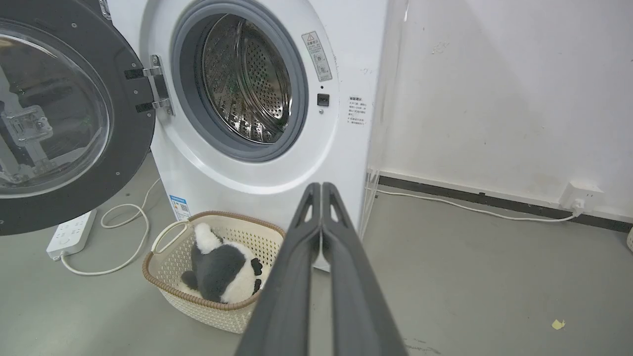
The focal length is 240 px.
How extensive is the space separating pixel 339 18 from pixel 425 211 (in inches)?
30.59

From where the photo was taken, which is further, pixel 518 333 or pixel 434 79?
pixel 434 79

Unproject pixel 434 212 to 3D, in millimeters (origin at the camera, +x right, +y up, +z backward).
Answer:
(454, -143, -918)

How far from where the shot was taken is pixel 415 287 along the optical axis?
0.650m

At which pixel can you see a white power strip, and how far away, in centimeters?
(71,232), 77.2 centimeters

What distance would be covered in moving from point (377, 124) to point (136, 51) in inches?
22.15

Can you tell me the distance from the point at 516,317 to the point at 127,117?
1025 millimetres

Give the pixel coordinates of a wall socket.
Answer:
(583,195)

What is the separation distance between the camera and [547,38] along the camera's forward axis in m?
0.656

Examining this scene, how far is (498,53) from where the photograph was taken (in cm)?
71.6

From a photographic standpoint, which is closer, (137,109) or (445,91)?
(137,109)

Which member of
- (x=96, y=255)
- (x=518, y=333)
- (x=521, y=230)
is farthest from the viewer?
(x=521, y=230)

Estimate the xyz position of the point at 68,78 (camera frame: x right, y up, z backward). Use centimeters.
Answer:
(-45.2, 17.7, -42.5)

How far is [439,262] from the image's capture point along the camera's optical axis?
2.357 ft

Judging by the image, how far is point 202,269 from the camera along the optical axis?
0.570 meters

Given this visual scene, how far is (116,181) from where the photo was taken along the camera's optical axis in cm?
55.4

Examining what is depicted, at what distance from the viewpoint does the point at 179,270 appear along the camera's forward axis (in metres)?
0.629

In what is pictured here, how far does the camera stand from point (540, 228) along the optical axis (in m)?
0.829

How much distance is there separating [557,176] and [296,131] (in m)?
0.933
